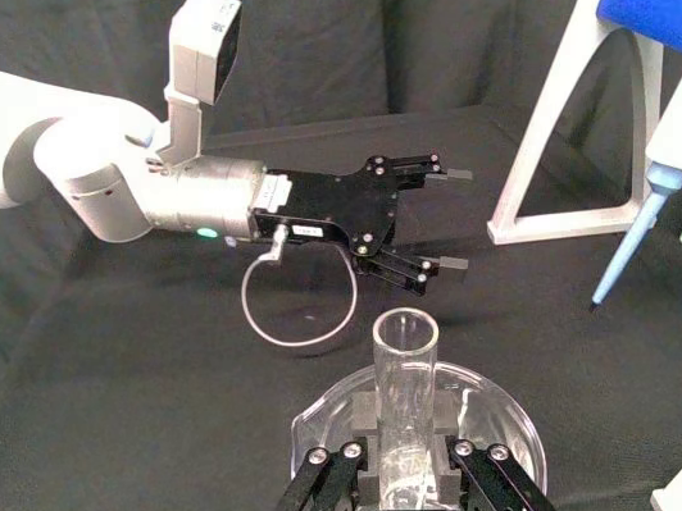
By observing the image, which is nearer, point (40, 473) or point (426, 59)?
point (40, 473)

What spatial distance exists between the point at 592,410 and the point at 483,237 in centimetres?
20.6

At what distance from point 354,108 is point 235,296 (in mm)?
411

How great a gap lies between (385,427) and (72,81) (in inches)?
30.57

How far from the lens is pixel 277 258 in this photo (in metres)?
0.346

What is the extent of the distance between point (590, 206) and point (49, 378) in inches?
20.75

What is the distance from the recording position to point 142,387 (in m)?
0.386

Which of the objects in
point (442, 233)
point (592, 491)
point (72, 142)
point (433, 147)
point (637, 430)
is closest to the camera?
point (592, 491)

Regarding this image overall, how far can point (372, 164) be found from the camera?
37.4 cm

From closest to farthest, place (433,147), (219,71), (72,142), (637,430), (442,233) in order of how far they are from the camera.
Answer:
1. (219,71)
2. (637,430)
3. (72,142)
4. (442,233)
5. (433,147)

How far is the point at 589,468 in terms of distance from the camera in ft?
1.011

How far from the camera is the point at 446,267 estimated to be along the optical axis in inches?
13.00

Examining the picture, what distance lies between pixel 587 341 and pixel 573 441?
0.303ft

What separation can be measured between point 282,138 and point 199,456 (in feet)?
1.626

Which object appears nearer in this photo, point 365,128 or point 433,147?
point 433,147

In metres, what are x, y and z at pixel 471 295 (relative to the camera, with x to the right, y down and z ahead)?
(0.114, 0.035, 0.438)

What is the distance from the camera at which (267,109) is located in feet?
2.485

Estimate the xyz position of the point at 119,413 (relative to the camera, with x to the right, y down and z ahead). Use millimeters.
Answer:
(-158, 113, 368)

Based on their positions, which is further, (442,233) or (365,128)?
(365,128)

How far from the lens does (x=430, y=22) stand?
699 millimetres

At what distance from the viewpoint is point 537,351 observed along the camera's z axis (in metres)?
0.384

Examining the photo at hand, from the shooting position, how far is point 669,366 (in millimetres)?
358

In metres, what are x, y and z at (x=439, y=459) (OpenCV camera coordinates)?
(0.027, 0.056, 0.138)
